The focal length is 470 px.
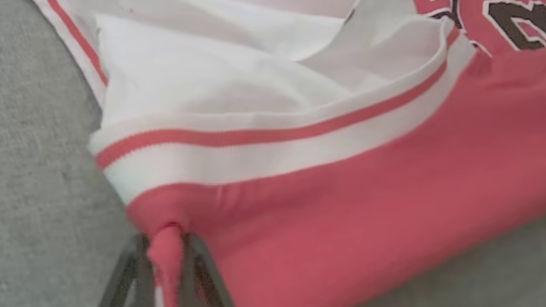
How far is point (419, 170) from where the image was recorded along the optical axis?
0.15m

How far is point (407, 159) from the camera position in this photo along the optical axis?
0.15m

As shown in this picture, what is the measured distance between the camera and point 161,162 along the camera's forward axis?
9.8 centimetres

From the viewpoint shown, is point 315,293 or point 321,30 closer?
point 315,293

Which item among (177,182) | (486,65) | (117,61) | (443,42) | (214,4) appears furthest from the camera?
(486,65)

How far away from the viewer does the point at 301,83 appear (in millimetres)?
137

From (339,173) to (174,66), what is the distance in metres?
0.05

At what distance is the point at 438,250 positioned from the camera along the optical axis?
140 millimetres

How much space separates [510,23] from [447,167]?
127 millimetres

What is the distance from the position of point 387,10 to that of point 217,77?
0.07 m

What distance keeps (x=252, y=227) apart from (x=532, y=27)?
0.672ft

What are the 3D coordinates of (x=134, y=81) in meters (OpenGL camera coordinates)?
(-0.035, 0.018, -0.116)

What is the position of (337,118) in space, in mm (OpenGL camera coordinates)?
(17, 9, -138)

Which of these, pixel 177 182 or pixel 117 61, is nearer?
pixel 177 182

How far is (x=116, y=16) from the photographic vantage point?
0.479 feet

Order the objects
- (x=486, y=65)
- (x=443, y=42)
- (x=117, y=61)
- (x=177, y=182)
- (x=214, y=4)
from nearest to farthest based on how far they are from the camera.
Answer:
(x=177, y=182) → (x=117, y=61) → (x=214, y=4) → (x=443, y=42) → (x=486, y=65)

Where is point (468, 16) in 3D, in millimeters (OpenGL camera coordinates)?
(87, 62, -247)

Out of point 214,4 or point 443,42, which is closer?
point 214,4

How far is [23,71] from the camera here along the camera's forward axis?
14.3 centimetres

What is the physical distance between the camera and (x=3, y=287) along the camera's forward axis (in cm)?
9.8

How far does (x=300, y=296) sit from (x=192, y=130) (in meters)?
0.05

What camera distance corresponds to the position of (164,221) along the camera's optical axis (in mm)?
94

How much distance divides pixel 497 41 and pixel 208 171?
182mm
